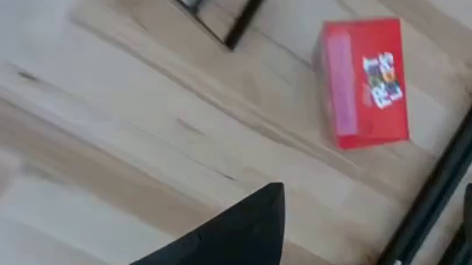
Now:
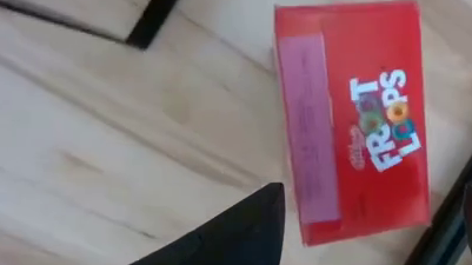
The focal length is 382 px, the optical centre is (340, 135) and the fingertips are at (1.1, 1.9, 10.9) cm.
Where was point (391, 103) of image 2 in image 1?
[385, 70]
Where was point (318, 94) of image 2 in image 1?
[346, 67]
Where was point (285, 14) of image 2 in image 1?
[329, 25]
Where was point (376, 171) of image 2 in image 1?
[378, 107]
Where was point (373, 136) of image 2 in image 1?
[376, 88]
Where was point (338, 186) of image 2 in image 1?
[357, 115]
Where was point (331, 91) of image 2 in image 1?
[353, 65]
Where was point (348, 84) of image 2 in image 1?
[362, 60]
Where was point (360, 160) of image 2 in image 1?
[369, 101]
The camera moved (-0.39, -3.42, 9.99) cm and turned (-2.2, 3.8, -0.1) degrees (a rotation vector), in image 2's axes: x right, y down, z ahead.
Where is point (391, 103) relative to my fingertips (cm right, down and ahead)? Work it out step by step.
Same point in image 1: (385, 70)
Lens distortion: small
With the camera's turn undone = (385, 70) rotated by (2.2, -3.8, 0.1) degrees = (360, 55)
Disparity in y = 55 - 103 = -48 px
Pixels from centre = 55 - 135 = -80 px
Depth = (focal length * move down - pixels from centre * move ahead) / disparity = (382 * (-3.42) - (-80) * 9.99) / (-48) = (-1306.44 - (-799.2)) / (-48) = -507.24 / (-48) = 10.6 cm
Right of the camera = (x - centre x) * depth / focal length = (391 - 340) * 10.6 / 382 = 1.4 cm
Down from the camera = (y - centre y) * depth / focal length = (103 - 135) * 10.6 / 382 = -0.9 cm
Offset = (right, down, depth) - fingertips = (1.4, -0.9, 10.6) - (1.1, 1.9, 10.9) = (0.3, -2.8, -0.3) cm
Between the fingers? no
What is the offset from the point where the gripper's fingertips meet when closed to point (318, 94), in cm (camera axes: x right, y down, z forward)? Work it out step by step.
Same point in image 1: (346, 67)
Lens distortion: small
With the camera's turn undone = (346, 67) rotated by (2.2, -3.8, 0.1) degrees = (321, 52)
Disparity in y = 52 - 94 = -42 px
Pixels from centre = 52 - 135 = -83 px
Depth = (focal length * move down - pixels from centre * move ahead) / disparity = (382 * (-3.42) - (-83) * 9.99) / (-42) = (-1306.44 - (-829.17)) / (-42) = -477.27 / (-42) = 11.4 cm
Right of the camera = (x - centre x) * depth / focal length = (318 - 340) * 11.4 / 382 = -0.7 cm
Down from the camera = (y - centre y) * depth / focal length = (94 - 135) * 11.4 / 382 = -1.2 cm
Offset = (right, down, depth) - fingertips = (-0.7, -1.2, 11.4) - (1.1, 1.9, 10.9) = (-1.8, -3.1, 0.5) cm
Between the fingers? no
